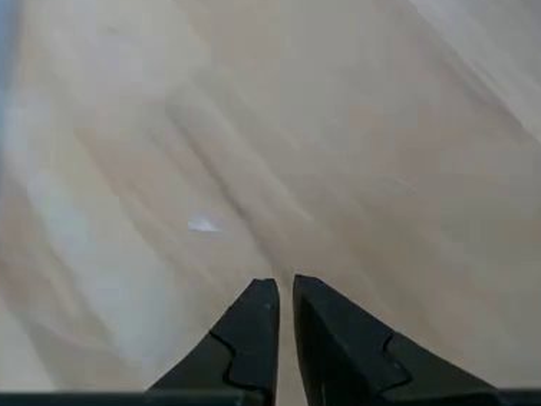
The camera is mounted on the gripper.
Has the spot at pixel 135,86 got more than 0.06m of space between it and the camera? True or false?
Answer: true
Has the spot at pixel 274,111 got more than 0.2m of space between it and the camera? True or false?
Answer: false
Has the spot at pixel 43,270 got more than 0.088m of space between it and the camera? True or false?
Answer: true
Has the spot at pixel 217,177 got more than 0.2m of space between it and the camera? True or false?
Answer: false
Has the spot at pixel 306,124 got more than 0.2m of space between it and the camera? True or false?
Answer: false
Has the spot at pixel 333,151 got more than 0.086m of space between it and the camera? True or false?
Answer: true
